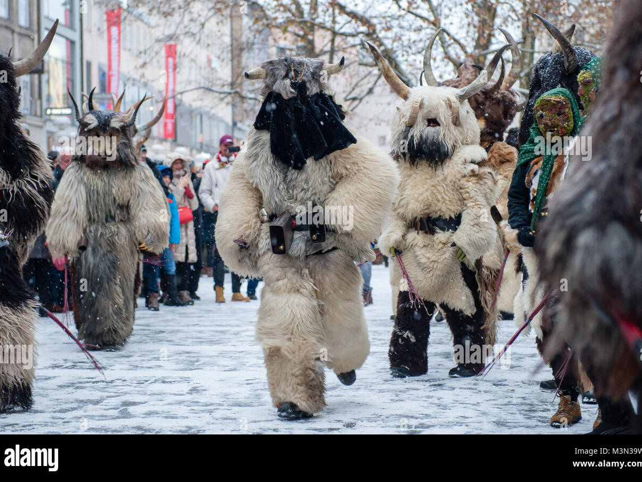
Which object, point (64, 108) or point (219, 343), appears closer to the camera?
point (219, 343)

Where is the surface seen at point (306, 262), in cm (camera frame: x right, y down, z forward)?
(-9, 13, 495)

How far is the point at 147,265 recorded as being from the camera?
36.0ft

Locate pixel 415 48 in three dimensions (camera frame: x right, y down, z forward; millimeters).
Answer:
(2275, -4621, 19584)

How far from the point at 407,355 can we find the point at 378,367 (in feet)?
1.55

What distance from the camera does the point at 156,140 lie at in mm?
34405

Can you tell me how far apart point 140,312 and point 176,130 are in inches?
1134

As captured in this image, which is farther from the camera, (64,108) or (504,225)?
(64,108)

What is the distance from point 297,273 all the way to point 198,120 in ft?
127

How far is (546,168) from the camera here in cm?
455

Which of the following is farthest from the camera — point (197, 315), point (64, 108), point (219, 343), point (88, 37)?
point (88, 37)

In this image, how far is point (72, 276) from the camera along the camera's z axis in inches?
311

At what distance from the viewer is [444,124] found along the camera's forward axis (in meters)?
5.92

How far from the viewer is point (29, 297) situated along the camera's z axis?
4.94 metres

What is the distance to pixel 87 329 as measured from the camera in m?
7.39

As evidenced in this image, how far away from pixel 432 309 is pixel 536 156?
2030 mm

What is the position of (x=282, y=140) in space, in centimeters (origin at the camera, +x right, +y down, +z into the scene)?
(-23, -61, 493)

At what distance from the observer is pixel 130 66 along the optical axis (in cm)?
3416

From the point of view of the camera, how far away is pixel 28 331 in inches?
191

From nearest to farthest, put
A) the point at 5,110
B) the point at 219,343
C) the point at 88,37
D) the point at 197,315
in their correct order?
1. the point at 5,110
2. the point at 219,343
3. the point at 197,315
4. the point at 88,37

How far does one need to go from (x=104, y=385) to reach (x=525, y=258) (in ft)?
10.1

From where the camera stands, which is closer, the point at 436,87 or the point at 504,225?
the point at 504,225
